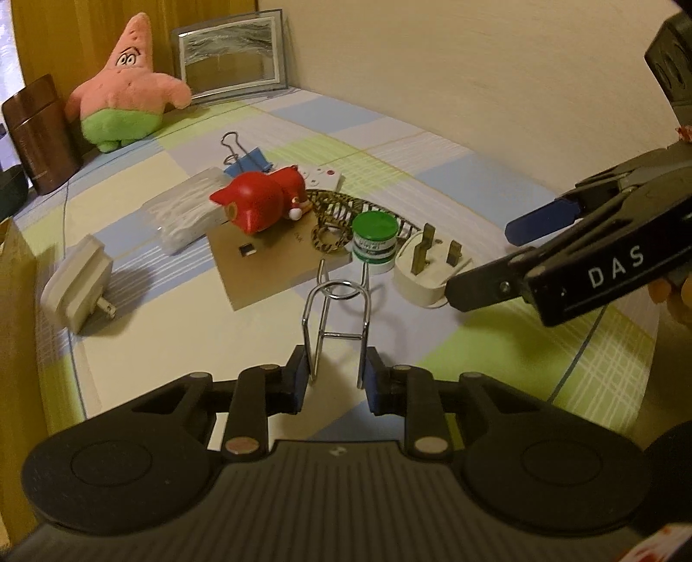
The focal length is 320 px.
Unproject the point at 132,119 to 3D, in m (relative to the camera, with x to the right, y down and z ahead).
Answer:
(-0.325, -0.247, 0.393)

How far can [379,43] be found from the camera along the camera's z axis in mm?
371

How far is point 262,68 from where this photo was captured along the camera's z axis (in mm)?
500

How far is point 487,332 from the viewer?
0.184m

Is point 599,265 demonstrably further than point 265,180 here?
No

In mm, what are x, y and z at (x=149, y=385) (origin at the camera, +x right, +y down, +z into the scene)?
(-114, 68, 165)

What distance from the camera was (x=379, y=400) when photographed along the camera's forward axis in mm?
99

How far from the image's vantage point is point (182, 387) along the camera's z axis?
3.36 inches

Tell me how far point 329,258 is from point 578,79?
0.304m

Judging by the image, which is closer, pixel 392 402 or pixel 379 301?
pixel 392 402

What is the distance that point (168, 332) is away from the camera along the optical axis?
19.1 cm

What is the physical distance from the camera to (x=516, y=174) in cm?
31.9

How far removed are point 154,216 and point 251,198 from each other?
4.02 inches

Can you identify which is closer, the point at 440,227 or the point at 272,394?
the point at 272,394

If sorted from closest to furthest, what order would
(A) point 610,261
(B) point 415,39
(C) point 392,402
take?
(A) point 610,261
(C) point 392,402
(B) point 415,39

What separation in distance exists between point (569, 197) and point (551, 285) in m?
0.127

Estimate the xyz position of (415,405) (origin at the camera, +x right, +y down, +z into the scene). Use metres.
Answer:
(0.021, 0.034, 0.078)

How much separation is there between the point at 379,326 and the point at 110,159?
49.8 cm

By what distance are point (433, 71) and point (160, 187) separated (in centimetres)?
36.3

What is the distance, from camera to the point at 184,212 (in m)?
0.245

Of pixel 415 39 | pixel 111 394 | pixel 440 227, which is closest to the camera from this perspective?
pixel 111 394

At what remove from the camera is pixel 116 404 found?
0.154m

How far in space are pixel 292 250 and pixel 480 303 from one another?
5.39 inches
